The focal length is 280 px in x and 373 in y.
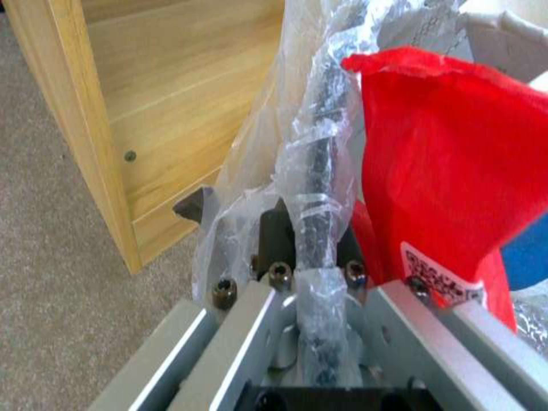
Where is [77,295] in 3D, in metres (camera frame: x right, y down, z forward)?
(-0.246, 0.083, 0.348)

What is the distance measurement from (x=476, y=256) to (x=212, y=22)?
543 millimetres

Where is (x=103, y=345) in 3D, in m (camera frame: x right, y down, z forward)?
(-0.204, 0.123, 0.332)

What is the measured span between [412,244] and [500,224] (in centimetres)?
2.5

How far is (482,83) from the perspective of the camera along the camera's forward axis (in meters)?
0.072

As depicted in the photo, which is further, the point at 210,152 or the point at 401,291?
the point at 210,152

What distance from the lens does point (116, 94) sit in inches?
15.27

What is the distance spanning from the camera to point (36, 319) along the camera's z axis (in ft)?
1.071

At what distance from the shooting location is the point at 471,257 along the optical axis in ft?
0.292

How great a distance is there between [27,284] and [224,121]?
0.294 meters

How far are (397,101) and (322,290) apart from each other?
0.050m

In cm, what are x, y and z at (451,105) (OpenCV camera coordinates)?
(5.0, -2.1, 7.8)

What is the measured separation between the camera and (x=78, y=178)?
0.417 m

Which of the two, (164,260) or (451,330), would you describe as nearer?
(451,330)

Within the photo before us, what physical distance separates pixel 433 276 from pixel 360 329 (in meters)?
0.030

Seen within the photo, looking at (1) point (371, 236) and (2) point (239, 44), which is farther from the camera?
(2) point (239, 44)

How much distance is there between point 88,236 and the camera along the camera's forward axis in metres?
0.383

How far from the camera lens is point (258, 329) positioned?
0.258 ft

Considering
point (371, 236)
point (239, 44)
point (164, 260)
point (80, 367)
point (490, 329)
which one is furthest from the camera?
point (239, 44)

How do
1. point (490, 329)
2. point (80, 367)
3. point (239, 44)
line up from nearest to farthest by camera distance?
point (490, 329) < point (80, 367) < point (239, 44)

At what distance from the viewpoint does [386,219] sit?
10.2 centimetres

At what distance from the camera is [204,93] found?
43.3cm
